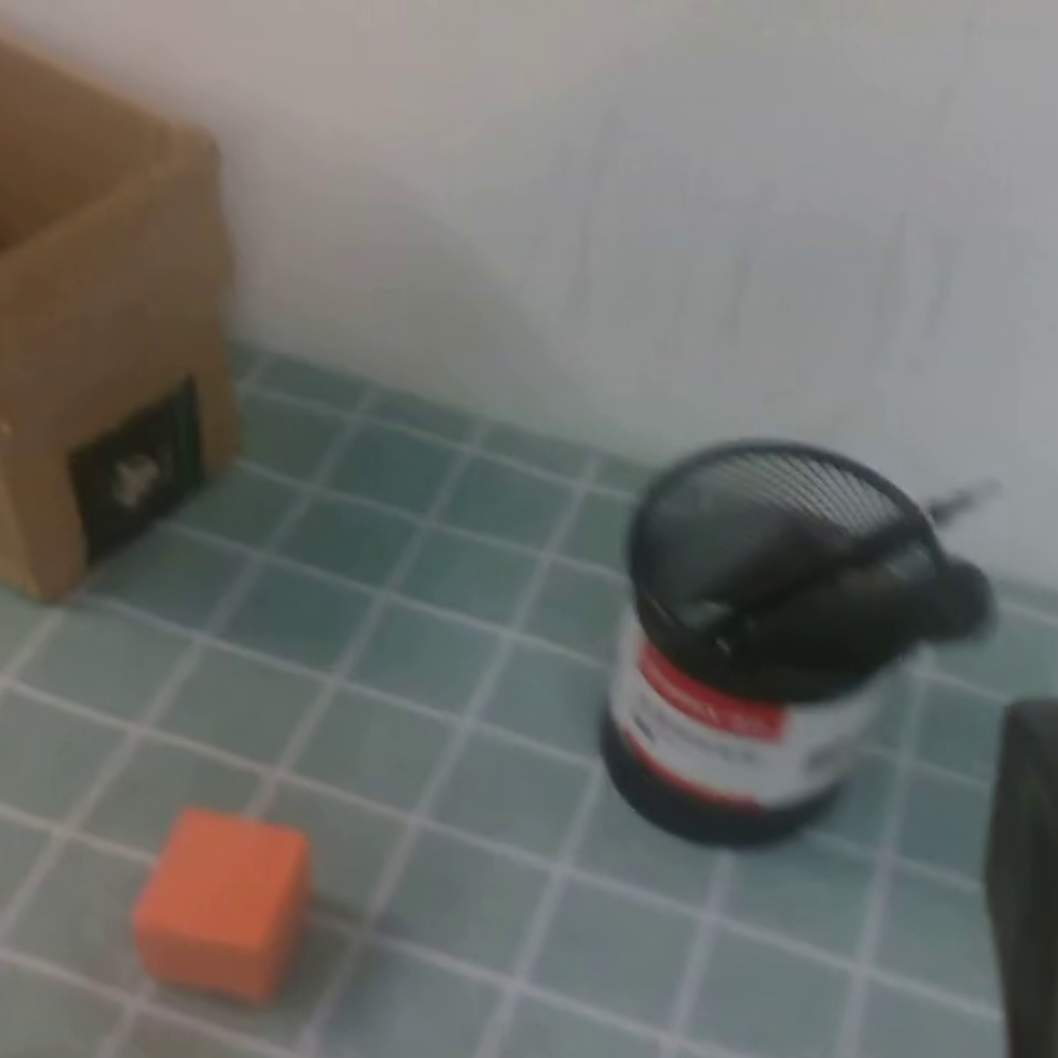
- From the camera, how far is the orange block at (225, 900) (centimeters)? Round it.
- 36 centimeters.
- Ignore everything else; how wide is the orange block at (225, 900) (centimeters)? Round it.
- 4 centimeters.
